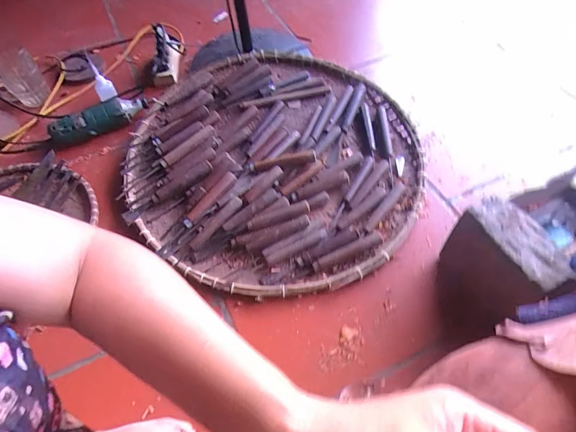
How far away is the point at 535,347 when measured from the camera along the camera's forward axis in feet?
0.74

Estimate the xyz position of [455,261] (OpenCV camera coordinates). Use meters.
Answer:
(0.239, 0.065, 0.517)

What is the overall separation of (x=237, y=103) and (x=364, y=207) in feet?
1.06

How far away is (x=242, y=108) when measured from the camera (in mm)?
716

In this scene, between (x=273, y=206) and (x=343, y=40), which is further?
(x=343, y=40)

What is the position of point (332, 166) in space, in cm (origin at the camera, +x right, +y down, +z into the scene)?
(8.0, -8.8, 65.1)

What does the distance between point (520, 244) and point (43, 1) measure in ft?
4.21

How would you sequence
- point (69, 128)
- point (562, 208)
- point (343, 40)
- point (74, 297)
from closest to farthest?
1. point (74, 297)
2. point (562, 208)
3. point (69, 128)
4. point (343, 40)

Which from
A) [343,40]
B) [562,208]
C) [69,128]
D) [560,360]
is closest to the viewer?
[560,360]

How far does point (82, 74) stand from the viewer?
31.66 inches

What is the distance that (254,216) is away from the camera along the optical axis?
58.3 cm

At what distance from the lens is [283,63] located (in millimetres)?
734

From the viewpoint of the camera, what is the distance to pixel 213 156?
0.65m

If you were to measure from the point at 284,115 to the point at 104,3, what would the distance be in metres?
0.67

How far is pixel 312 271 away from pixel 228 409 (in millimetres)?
361

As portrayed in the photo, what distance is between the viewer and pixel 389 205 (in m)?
0.60

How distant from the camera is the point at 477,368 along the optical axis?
234 millimetres

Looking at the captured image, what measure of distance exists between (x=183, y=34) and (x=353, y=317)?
2.470 ft

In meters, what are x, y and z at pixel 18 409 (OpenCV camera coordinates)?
(-0.141, 0.101, 0.190)

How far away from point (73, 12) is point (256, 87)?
25.78 inches

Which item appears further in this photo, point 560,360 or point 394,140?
point 394,140

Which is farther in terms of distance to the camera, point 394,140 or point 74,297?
point 394,140

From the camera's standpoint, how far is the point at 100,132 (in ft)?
2.31
